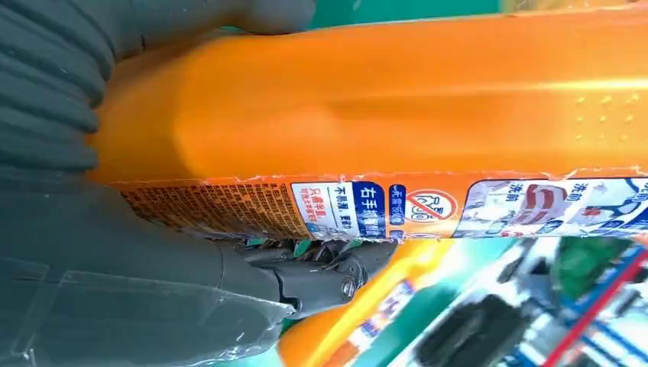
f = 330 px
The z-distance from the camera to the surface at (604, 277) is 227.8 centimeters.
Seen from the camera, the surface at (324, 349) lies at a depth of 38.8 centimeters.
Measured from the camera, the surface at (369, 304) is 40.2 centimeters away.
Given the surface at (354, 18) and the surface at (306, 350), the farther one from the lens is the surface at (306, 350).
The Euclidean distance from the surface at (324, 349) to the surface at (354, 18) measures 35.1 centimeters.
